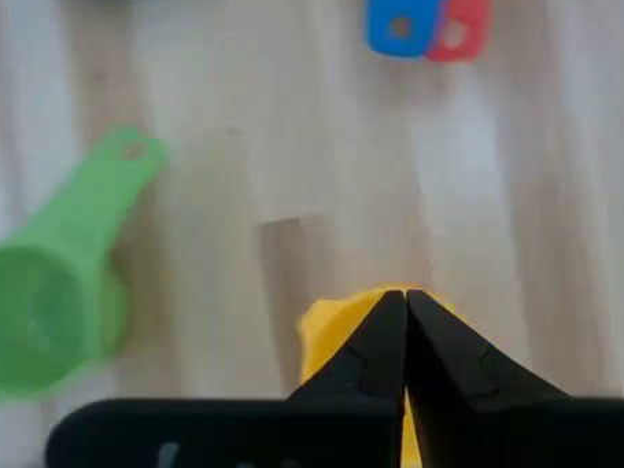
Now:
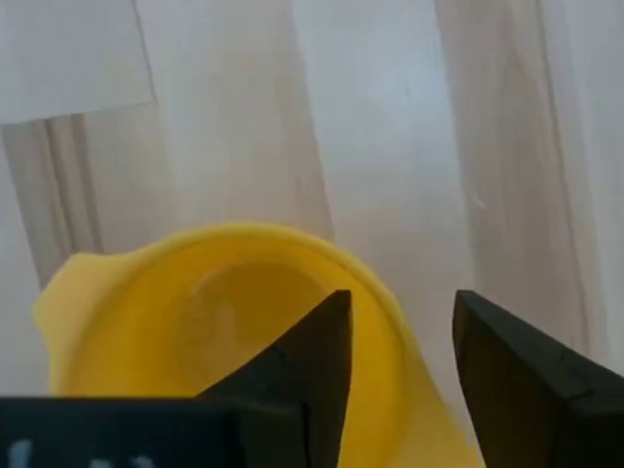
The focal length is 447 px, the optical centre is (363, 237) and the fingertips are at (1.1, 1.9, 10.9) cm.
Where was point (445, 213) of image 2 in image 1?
[504, 280]
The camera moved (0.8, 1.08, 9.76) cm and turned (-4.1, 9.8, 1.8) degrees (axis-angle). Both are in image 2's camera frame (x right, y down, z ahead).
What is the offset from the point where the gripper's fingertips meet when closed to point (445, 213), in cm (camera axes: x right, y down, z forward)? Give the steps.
In image 1: (504, 280)
Lens distortion: small
With the camera's turn undone = (504, 280) rotated by (4.1, -9.8, -1.8) degrees = (424, 244)
Disparity in y = 244 - 213 = 31 px
Pixels from centre = 244 - 237 = 7 px
Depth = (focal length · move down - pixels from centre · move ahead) / disparity = (447 · 1.08 - 7 · 9.76) / 31 = (482.76 - 68.32) / 31 = 414.44 / 31 = 13.4 cm
Right of the camera = (x - centre x) · depth / focal length = (445 - 363) · 13.4 / 447 = 2.5 cm
Down from the camera = (y - centre y) · depth / focal length = (213 - 237) · 13.4 / 447 = -0.7 cm
Offset = (right, down, depth) - fingertips = (2.5, -0.7, 13.4) - (1.1, 1.9, 10.9) = (1.4, -2.6, 2.5) cm
Is that point where the fingertips would close? no
